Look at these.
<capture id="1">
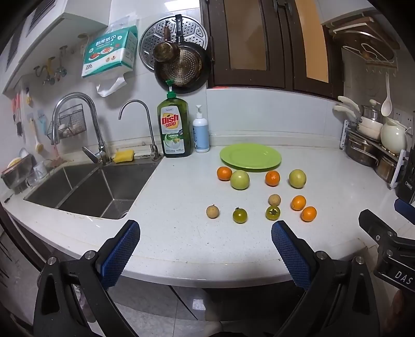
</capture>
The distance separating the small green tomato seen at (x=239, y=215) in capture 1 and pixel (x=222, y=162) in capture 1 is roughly 27.6 cm.
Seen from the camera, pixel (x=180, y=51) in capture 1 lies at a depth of 46.1 cm.
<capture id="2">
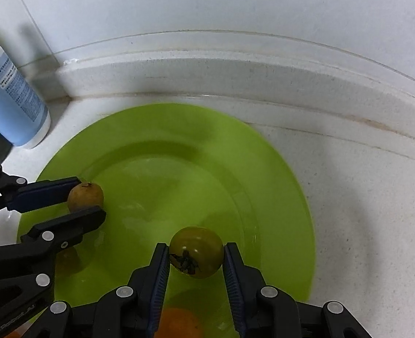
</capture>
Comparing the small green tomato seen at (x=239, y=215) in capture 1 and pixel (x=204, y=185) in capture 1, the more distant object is pixel (x=204, y=185) in capture 1.
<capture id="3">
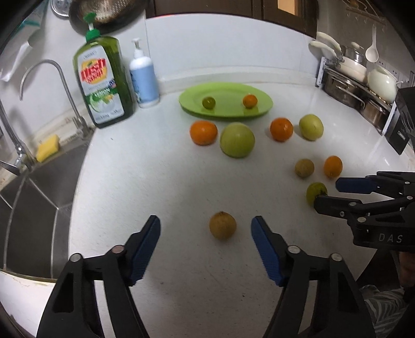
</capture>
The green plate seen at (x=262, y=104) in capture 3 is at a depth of 32.0 cm.
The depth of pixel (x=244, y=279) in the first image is 19.8 cm.
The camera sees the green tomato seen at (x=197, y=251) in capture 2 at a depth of 10.2 cm.
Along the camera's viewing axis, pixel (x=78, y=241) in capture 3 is 14.5 cm out.
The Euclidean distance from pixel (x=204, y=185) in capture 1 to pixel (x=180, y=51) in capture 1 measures 50.1 cm.
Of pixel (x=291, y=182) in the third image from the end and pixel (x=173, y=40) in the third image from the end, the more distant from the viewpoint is pixel (x=173, y=40) in the third image from the end.
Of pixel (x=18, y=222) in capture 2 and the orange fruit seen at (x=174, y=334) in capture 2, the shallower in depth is the orange fruit seen at (x=174, y=334) in capture 2.
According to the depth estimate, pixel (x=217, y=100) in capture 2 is 20.3 cm from the camera.
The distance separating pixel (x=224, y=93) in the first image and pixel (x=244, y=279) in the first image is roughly 62.6 cm.
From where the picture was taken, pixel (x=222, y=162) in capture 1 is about 54.1 cm away.
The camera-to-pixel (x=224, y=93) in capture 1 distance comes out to 58.5 cm.
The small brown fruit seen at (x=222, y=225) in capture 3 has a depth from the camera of 13.8 cm.
